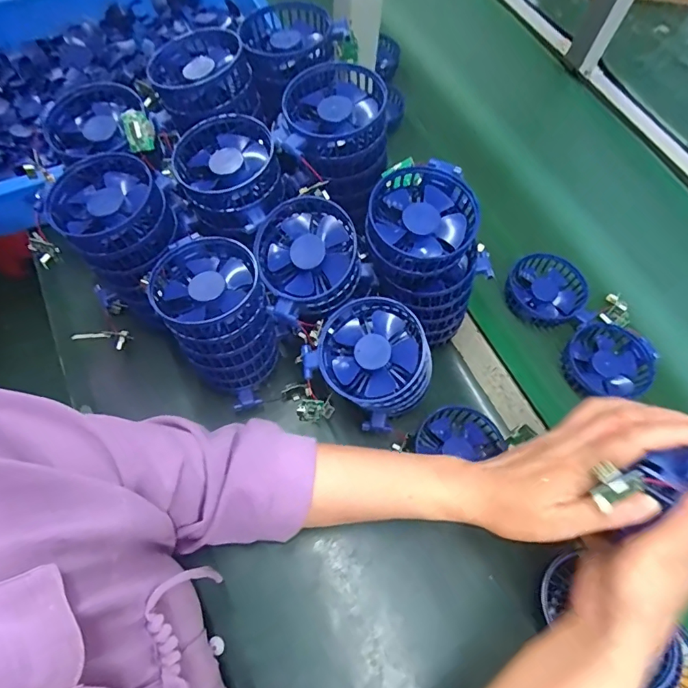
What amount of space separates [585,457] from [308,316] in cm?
24.9

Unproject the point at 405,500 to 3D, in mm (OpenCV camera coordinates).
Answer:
(46, 119, 349)

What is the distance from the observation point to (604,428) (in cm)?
32.2

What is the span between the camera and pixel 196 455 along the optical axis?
32.7 centimetres

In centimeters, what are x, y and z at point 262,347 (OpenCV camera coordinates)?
(-7.5, 0.3, 42.0)

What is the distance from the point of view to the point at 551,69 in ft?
2.578

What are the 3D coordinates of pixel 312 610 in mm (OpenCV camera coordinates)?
(-28, 237, 402)

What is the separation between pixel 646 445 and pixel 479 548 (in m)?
0.187

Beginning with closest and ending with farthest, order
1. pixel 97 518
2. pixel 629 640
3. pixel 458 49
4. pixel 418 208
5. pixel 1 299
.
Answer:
pixel 97 518, pixel 629 640, pixel 418 208, pixel 458 49, pixel 1 299

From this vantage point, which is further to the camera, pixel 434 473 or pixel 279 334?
pixel 279 334

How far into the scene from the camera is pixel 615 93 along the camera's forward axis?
0.747 metres

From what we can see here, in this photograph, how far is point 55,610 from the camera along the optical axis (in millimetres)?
177

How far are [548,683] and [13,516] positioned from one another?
0.322 m

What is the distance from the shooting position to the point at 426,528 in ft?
1.420

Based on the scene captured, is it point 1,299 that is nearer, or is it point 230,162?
point 230,162

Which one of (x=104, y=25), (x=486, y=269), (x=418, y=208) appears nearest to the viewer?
(x=418, y=208)

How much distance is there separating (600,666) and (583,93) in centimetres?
79.8

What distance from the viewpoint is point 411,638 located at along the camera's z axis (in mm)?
397

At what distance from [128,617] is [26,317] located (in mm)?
1342

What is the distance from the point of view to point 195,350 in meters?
0.390

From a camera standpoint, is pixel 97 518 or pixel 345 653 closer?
pixel 97 518

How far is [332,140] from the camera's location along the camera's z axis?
0.400m

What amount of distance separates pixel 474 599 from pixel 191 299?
0.359 metres
